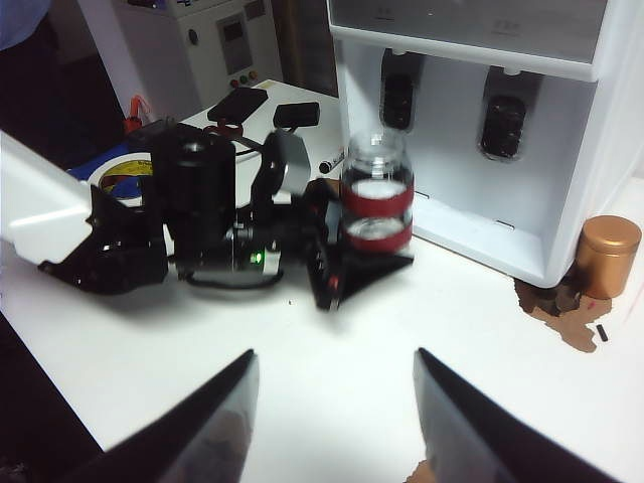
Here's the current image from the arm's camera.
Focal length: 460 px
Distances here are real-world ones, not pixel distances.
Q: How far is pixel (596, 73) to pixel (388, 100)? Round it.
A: A straight line from pixel (596, 73) to pixel (388, 100) would be 18 cm long.
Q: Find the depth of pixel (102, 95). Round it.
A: The depth at pixel (102, 95) is 238 cm.
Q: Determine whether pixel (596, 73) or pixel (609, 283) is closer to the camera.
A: For pixel (596, 73) versus pixel (609, 283), closer to the camera is pixel (596, 73).
